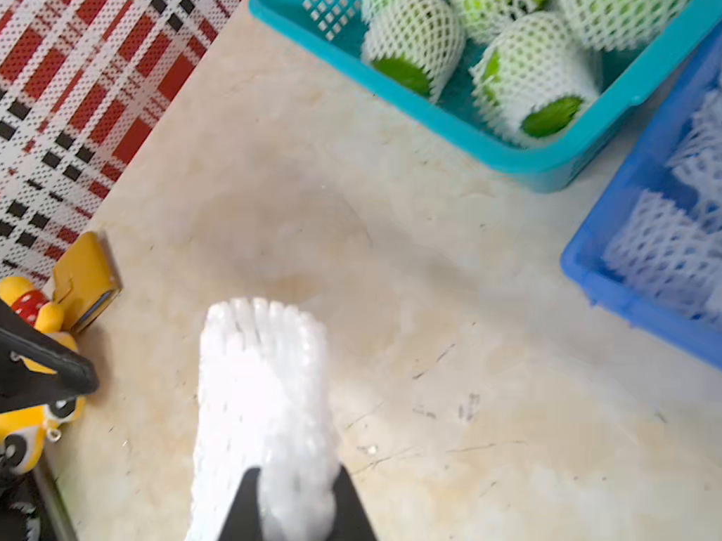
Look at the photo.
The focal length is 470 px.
Which of the spot at pixel (x=42, y=481) and the spot at pixel (x=450, y=482) is at the greater distance from the camera?
The spot at pixel (x=42, y=481).
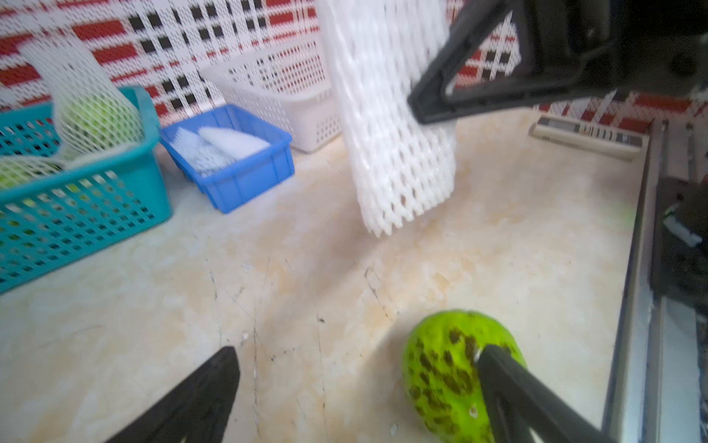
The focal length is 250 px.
Which of the spot at pixel (x=260, y=268) and the spot at pixel (x=588, y=385) is at the greater distance from the camera?
The spot at pixel (x=260, y=268).
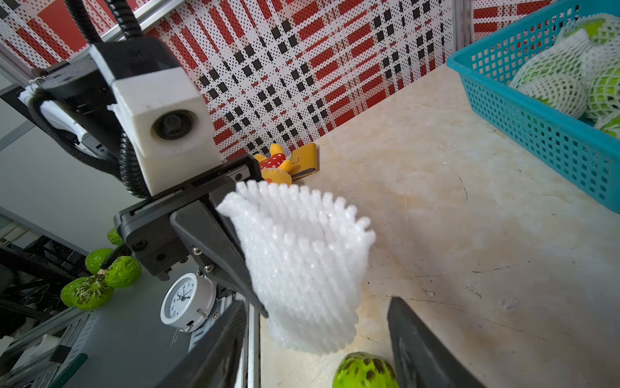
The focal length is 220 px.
Which of the spot at pixel (x=224, y=78) and the spot at pixel (x=397, y=134) is at the greater distance from the camera?
The spot at pixel (x=224, y=78).
